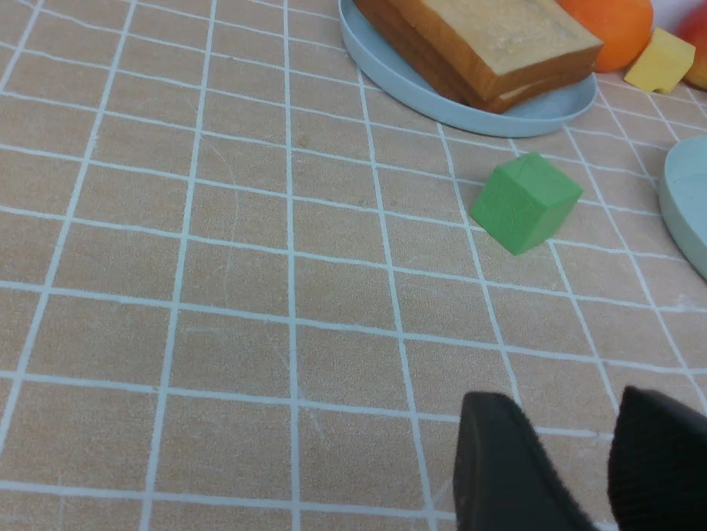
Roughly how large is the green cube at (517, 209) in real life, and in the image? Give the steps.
Physical size ≈ 4.6 cm
Endpoints: (495, 239), (552, 166)
Size in pixels = sqrt((552 - 495)^2 + (239 - 166)^2) = 93 px
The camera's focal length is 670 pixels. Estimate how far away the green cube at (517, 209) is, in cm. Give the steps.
Depth = focal length * physical size / size in pixels = 670 * 4.6 / 93 = 33.1 cm
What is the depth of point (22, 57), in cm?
34.8
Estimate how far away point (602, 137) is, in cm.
45.4
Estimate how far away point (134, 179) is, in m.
0.308
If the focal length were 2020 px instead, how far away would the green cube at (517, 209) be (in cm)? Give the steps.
Depth = focal length * physical size / size in pixels = 2020 * 4.6 / 93 = 99.9 cm
